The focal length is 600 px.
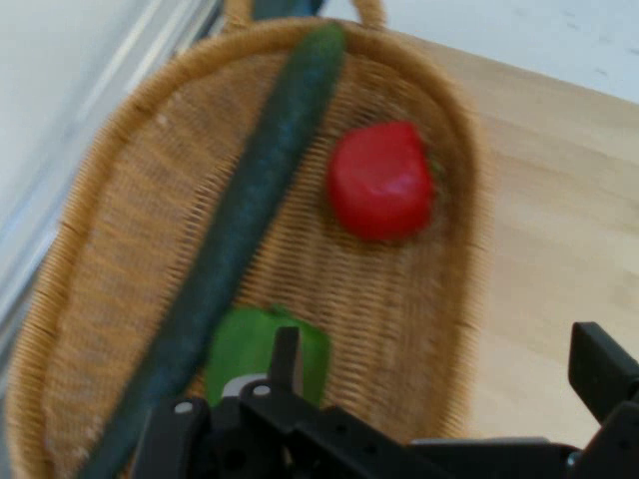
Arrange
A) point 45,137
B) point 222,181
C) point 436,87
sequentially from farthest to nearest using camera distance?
point 45,137 > point 222,181 > point 436,87

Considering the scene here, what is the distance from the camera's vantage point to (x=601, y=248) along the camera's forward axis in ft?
1.287

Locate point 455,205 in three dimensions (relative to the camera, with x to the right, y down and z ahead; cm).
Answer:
(8.5, -2.1, 37.8)

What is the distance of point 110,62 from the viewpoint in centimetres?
57.6

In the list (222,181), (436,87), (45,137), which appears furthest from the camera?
(45,137)

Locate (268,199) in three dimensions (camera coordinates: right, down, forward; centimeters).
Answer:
(-3.2, -2.4, 37.1)

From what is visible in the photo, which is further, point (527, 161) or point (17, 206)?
point (17, 206)

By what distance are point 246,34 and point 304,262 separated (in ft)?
0.522

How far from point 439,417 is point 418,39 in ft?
0.998

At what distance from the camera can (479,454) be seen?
109mm

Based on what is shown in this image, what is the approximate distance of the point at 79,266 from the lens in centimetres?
39.0

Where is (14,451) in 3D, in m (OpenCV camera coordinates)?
(-0.165, 0.115, 0.329)

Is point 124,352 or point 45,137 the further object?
point 45,137

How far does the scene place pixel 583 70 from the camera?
0.451 meters

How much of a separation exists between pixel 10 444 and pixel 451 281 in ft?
0.861

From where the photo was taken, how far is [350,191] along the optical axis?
1.171 ft

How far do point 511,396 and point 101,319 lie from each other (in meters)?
0.266

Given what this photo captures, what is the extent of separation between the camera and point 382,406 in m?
0.365

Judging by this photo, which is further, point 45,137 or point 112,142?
point 45,137

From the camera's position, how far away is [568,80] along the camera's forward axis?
450 mm

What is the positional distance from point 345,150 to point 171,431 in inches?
10.68

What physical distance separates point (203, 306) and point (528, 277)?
20.9 cm

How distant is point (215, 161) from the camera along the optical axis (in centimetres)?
45.8
